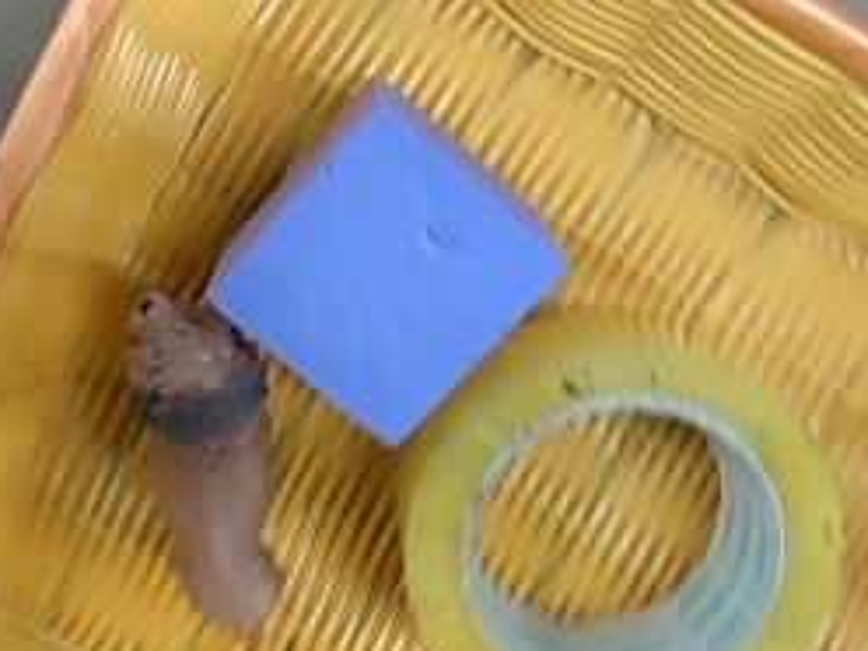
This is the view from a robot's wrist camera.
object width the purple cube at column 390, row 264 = 2.4 inches.
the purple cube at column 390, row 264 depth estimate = 12.4 inches.
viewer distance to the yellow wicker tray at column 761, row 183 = 14.4 inches.
